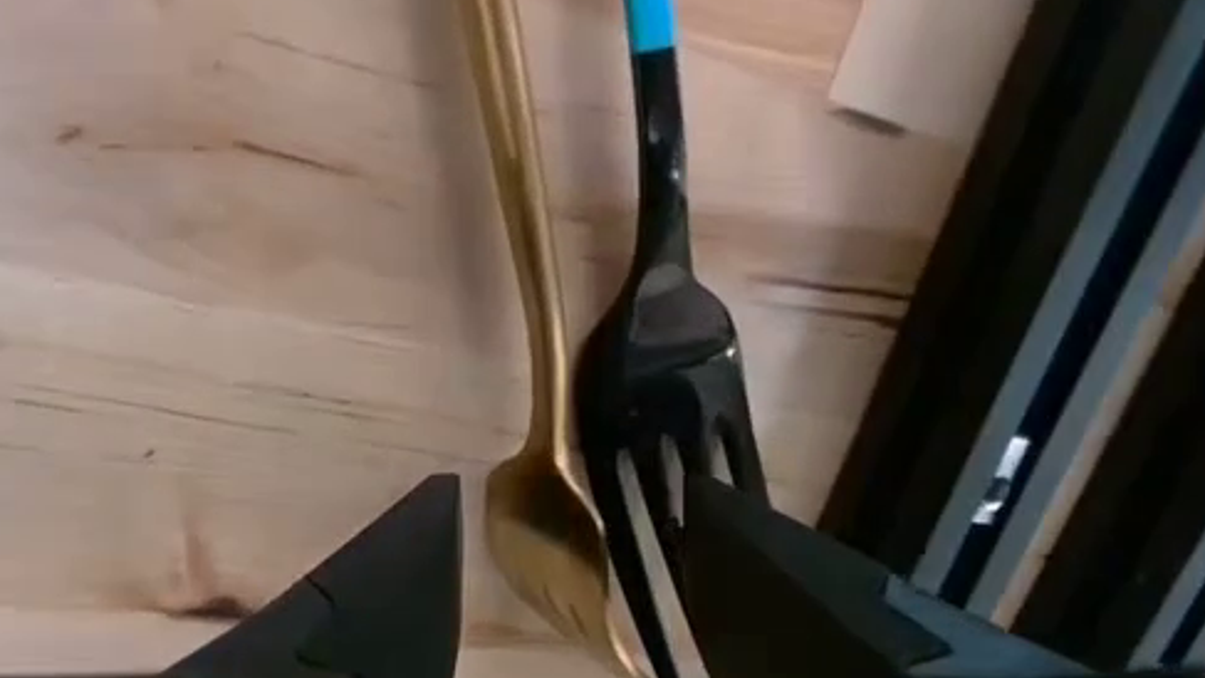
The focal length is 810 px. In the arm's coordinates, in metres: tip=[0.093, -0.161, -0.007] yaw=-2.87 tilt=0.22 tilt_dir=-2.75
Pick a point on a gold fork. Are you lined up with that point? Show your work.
Gold fork: at (543, 518)
Spot straight below the gripper: (581, 498)
Gap right in the image ≈ -0.005 m
Gap up in the image ≈ -0.004 m
Image right, in the arm's axes = (cos(yaw), sin(yaw)) = (cos(-2.87), sin(-2.87)) = (-0.963, -0.268)
Image up, in the arm's axes = (-sin(yaw), cos(yaw)) = (0.268, -0.963)
Move = gap right * image right + gap up * image up = -0.005 * (-0.963, -0.268) + (-0.004) * (0.268, -0.963) = (0.004, 0.005) m
New position = tip + move = (0.093, -0.161) + (0.004, 0.005) = (0.097, -0.156) m
Length of the move = sqrt(0.004^2 + 0.005^2) = 0.006 m
Lined up (within 0.02 m)? 0.006 < 0.02, so yes
